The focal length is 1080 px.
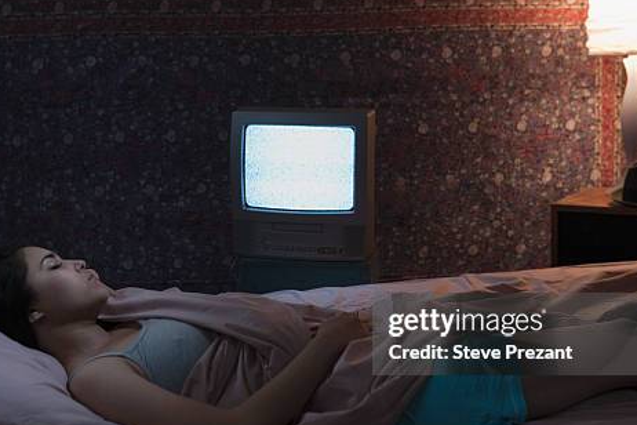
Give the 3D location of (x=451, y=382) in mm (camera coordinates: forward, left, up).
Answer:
(1872, -230, -294)

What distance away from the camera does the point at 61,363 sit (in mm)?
2110

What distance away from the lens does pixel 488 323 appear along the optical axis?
2090 millimetres

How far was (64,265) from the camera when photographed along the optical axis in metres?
2.16

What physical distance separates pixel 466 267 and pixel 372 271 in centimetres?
70

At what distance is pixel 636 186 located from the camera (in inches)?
142

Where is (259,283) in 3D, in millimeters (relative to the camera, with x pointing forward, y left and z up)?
(3751, 203, -246)

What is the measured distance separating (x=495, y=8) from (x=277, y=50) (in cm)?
84

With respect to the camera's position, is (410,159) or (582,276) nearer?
(582,276)

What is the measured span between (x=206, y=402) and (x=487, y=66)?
8.24 ft

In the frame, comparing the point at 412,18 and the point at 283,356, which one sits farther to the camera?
the point at 412,18

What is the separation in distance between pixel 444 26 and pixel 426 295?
200 centimetres

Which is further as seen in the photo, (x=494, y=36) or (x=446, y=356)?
(x=494, y=36)

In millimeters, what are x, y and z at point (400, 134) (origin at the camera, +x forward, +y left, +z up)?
(4223, -318, 302)

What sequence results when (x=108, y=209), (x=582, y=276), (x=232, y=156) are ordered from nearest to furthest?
(x=582, y=276), (x=232, y=156), (x=108, y=209)

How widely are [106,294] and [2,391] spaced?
0.35 metres

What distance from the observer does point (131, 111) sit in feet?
14.2

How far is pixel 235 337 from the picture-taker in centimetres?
206

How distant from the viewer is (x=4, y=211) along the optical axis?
4464 mm

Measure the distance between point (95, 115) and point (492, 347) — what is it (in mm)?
2766

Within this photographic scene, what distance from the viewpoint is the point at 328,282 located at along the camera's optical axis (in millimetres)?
3696

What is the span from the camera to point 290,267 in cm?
372

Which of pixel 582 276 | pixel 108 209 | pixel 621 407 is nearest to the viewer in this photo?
pixel 621 407
